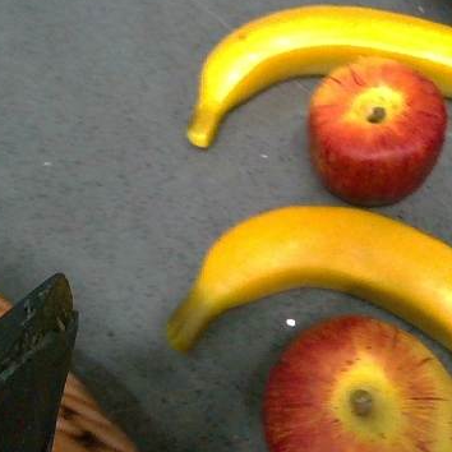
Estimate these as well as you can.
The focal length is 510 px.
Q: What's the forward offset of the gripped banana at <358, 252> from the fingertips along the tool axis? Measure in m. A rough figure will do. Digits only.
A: 0.10
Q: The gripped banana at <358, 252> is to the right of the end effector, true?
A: Yes.
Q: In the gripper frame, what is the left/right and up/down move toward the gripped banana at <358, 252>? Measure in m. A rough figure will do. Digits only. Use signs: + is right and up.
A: (0.05, -0.07)
